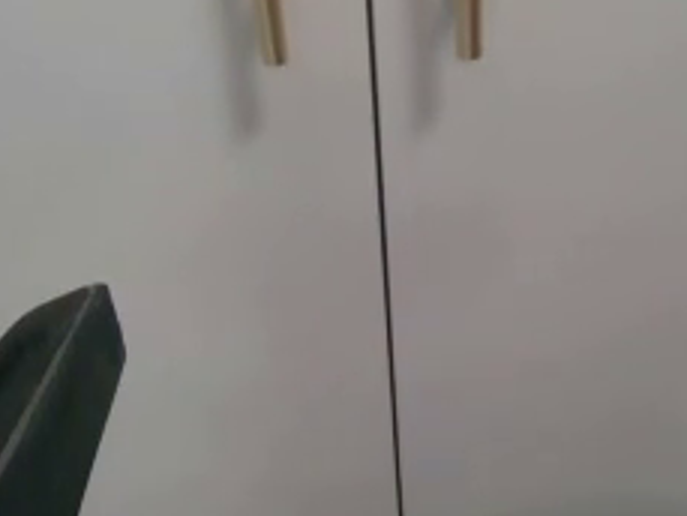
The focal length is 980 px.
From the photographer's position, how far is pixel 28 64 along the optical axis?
44.4 cm

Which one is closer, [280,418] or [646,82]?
[646,82]

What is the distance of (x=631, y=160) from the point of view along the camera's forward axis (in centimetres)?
47.4

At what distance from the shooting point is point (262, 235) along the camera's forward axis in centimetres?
50.0

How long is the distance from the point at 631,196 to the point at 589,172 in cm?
2.7

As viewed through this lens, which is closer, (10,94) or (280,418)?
(10,94)

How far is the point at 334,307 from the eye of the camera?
0.53m

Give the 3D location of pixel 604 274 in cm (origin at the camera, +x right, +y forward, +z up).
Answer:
(13.9, 51.6, -0.9)

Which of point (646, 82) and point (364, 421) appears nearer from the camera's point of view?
point (646, 82)

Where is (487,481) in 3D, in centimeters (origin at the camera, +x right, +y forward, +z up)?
(9.3, 62.0, -14.4)

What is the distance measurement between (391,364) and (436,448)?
78mm

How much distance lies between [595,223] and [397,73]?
0.430 feet

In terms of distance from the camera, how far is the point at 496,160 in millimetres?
474

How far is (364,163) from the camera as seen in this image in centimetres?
47.5

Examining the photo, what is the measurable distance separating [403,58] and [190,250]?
0.15m

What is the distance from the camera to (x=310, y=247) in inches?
19.86

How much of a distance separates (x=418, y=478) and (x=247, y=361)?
5.72 inches

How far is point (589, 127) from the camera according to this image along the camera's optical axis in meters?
0.46

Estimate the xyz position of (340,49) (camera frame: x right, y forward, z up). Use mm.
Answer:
(0, 440, 90)

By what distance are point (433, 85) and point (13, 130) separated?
0.19m

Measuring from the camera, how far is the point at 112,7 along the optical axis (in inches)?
16.88
